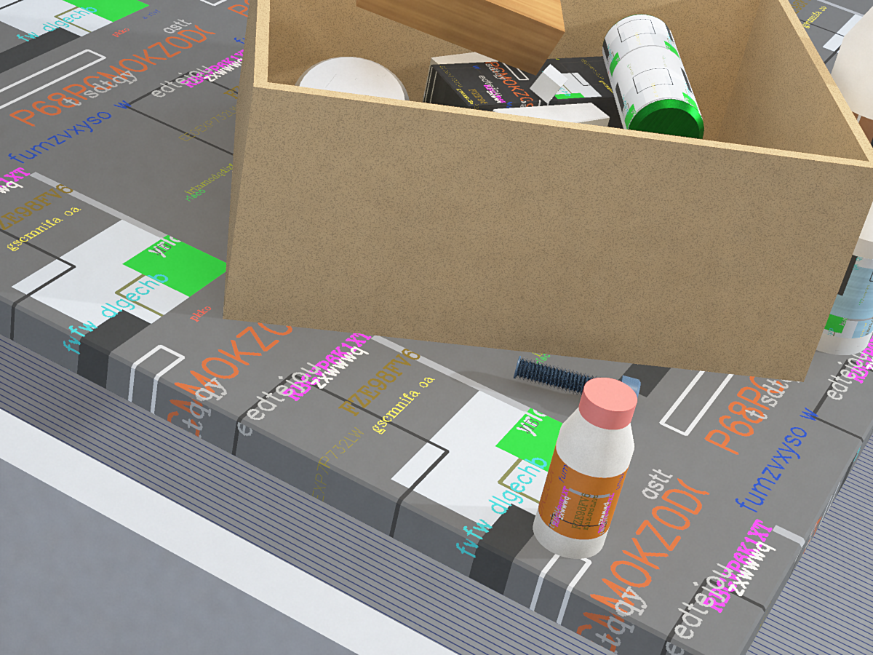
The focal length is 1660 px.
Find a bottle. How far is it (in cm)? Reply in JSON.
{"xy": [587, 471], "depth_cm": 91.9}
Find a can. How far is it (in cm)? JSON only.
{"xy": [650, 78], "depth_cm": 114.9}
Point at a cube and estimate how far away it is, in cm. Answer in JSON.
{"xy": [548, 84], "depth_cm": 118.7}
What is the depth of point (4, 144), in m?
1.21
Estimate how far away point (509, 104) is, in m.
1.19
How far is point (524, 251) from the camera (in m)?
1.07
